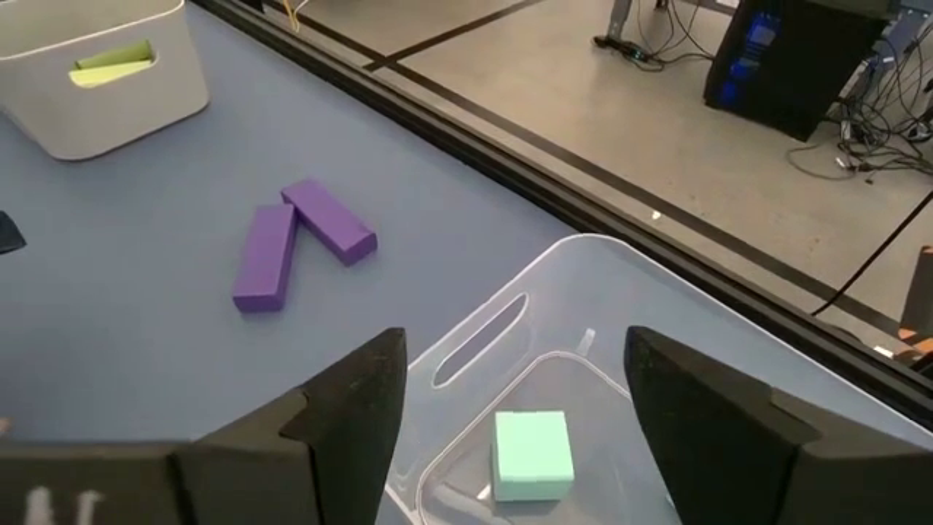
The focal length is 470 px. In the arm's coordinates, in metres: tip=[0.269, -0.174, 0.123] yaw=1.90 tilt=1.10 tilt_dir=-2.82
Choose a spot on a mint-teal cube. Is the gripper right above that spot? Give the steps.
Mint-teal cube: at (528, 451)
Where the gripper would land: (484, 507)
Offset right in the picture ≈ 0.017 m
Offset up in the picture ≈ 0.012 m
Picture right, in the arm's axes = (cos(yaw), sin(yaw)) = (cos(1.90), sin(1.90)) = (-0.323, 0.946)
Picture up, in the arm's axes = (-sin(yaw), cos(yaw)) = (-0.946, -0.323)
Move = offset right * picture right + offset up * picture up = 0.017 * (-0.323, 0.946) + 0.012 * (-0.946, -0.323) = (-0.017, 0.012) m
Target = tip + move = (0.269, -0.174) + (-0.017, 0.012) = (0.252, -0.162) m
Distance to move = sqrt((-0.017)^2 + 0.012^2) = 0.021 m
Lined up (within 0.02 m)? 0.021 >= 0.02, so no
